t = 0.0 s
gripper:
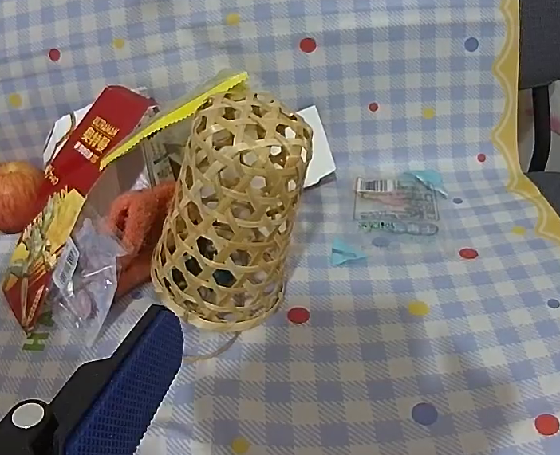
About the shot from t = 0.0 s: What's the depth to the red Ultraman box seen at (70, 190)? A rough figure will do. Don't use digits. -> Thirty-five centimetres
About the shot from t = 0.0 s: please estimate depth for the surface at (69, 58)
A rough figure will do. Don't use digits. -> Forty-two centimetres
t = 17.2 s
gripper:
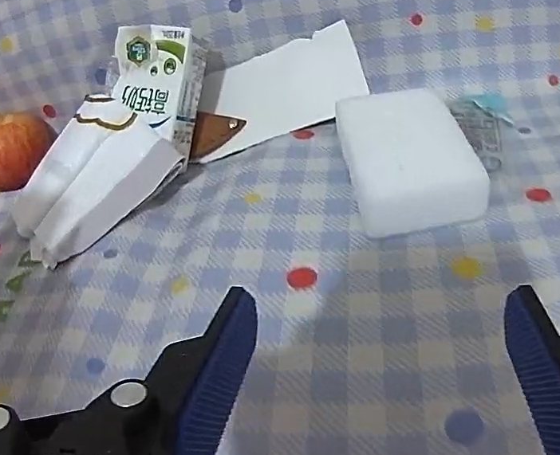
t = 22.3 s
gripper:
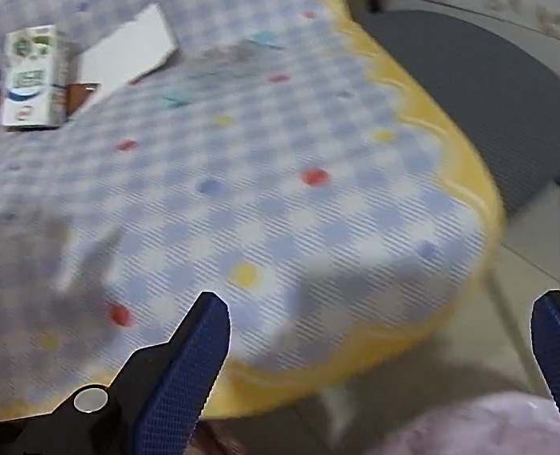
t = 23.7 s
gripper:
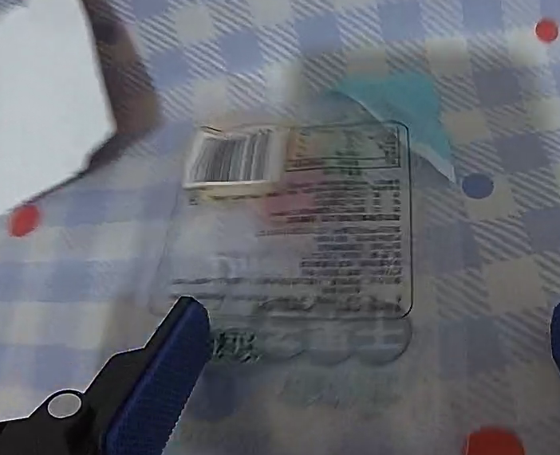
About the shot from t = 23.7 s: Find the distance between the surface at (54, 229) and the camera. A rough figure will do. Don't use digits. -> Seventeen centimetres
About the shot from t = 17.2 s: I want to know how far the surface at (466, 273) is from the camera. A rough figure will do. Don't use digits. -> Twenty-three centimetres
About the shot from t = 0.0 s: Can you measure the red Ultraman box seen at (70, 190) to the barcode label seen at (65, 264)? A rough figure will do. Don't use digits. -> Six centimetres
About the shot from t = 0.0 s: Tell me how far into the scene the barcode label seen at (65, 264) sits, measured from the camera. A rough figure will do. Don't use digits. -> Thirty-three centimetres
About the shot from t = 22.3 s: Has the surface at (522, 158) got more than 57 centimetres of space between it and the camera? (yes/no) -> No
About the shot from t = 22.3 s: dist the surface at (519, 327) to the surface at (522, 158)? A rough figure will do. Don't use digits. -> Fifty-one centimetres
